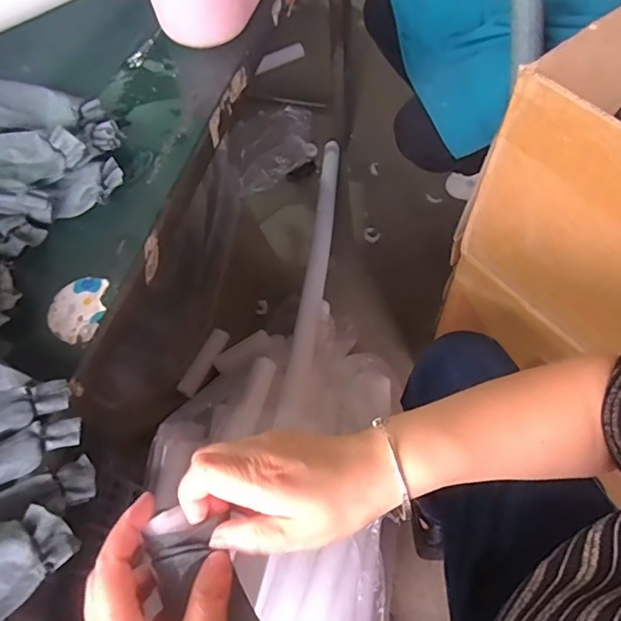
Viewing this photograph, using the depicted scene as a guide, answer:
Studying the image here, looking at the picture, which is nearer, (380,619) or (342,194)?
(380,619)

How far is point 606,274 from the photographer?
560 mm

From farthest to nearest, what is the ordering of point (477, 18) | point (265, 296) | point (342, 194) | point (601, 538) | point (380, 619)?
point (342, 194)
point (265, 296)
point (477, 18)
point (380, 619)
point (601, 538)

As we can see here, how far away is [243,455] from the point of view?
1.019ft

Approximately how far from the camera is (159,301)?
1.103 m

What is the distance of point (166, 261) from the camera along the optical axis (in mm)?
1132

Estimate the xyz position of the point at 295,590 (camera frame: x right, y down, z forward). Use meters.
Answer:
(-0.021, 0.395, 0.724)

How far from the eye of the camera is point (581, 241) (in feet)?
1.849

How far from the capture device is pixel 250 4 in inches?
25.23

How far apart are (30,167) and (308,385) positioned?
22.67 inches

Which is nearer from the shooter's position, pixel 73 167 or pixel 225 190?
pixel 73 167

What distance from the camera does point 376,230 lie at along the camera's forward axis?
1367mm

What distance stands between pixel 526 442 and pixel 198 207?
103.6cm

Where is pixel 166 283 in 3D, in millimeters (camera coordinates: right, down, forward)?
(-317, -59, 1130)

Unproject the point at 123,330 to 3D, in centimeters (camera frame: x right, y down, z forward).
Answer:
(-37.4, 4.0, 102.3)

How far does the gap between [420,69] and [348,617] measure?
90.0 centimetres

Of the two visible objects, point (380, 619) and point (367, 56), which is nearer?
point (380, 619)

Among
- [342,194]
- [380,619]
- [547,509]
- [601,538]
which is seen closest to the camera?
[601,538]

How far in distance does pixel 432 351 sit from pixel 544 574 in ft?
1.346

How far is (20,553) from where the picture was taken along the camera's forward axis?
0.349 metres

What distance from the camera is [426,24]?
94.6 cm

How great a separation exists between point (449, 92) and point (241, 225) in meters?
0.714

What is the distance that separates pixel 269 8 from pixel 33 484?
26.80 inches
